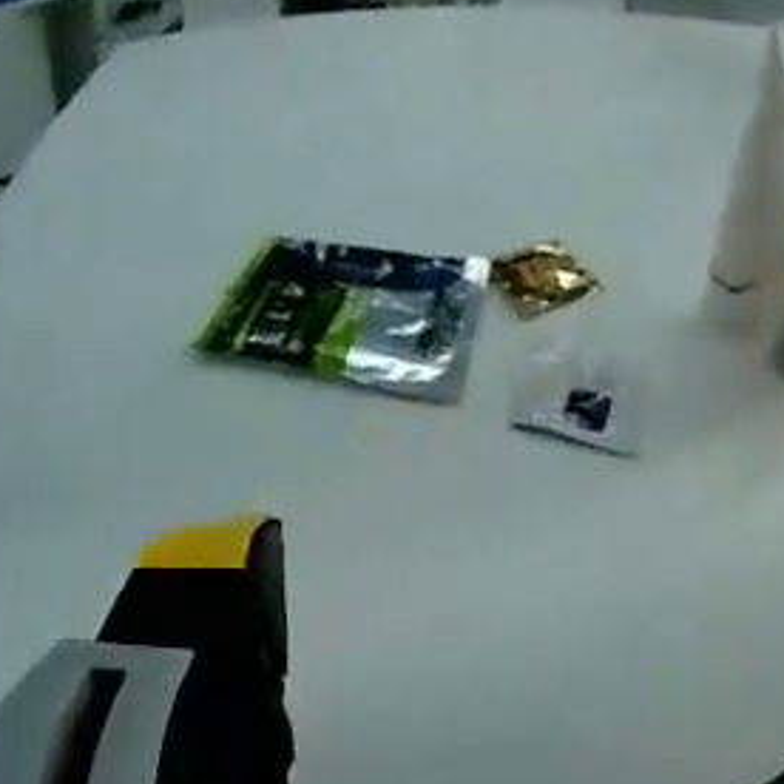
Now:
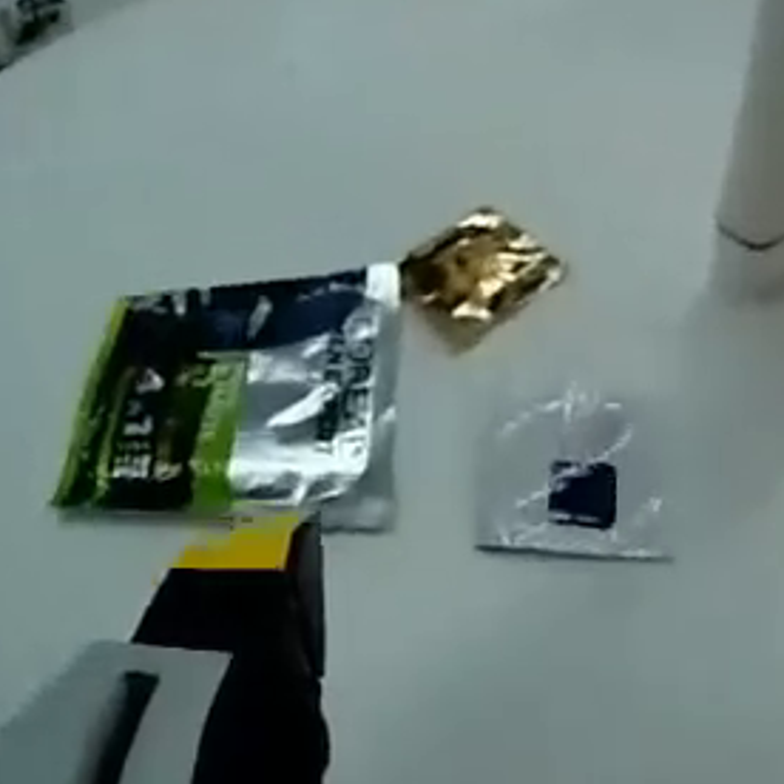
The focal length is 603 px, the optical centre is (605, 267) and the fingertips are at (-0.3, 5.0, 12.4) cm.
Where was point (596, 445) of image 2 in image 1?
[602, 387]
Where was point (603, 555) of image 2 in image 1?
[595, 444]
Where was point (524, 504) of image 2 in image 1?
[548, 408]
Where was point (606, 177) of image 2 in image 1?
[642, 238]
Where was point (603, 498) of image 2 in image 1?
[600, 415]
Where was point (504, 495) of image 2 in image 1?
[537, 400]
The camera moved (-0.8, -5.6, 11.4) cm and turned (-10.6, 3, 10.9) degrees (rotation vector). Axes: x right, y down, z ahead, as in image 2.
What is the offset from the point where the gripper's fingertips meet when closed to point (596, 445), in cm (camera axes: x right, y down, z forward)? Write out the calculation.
Match in image 1: (602, 387)
Lens distortion: small
Without the rotation = (602, 387) rotated by (10.6, -3, -10.9) degrees = (583, 276)
Shift in y = 276 - 445 = -169 px
Pixels from centre = 276 - 267 = 9 px
Depth = (focal length · move down - pixels from centre · move ahead) / shift = (603 · (-5.6) - 9 · 11.4) / (-169) = (-3376.8 - 102.6) / (-169) = -3479.4 / (-169) = 20.6 cm
Right of the camera ≈ -0.3 cm
Down from the camera ≈ 6.3 cm
From the fingertips = (right, down, depth) - fingertips = (-0.3, 6.3, 20.6) - (-0.3, 5.0, 12.4) = (0.0, 1.3, 8.2) cm
Between the fingers? no
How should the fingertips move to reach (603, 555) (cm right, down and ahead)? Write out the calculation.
Match in image 1: (595, 444)
Lens distortion: large, but it has little effect on this depth
Without the rotation = (595, 444) rotated by (10.6, -3, -10.9) degrees = (587, 330)
Shift in y = 330 - 555 = -225 px
Pixels from centre = 330 - 267 = 63 px
Depth = (focal length · move down - pixels from centre · move ahead) / shift = (603 · (-5.6) - 63 · 11.4) / (-225) = (-3376.8 - 718.2) / (-225) = -4095 / (-225) = 18.2 cm
Right of the camera ≈ -0.1 cm
Down from the camera ≈ 9.4 cm
From the fingertips = (right, down, depth) - fingertips = (-0.1, 9.4, 18.2) - (-0.3, 5.0, 12.4) = (0.2, 4.4, 5.8) cm
Between the fingers? no
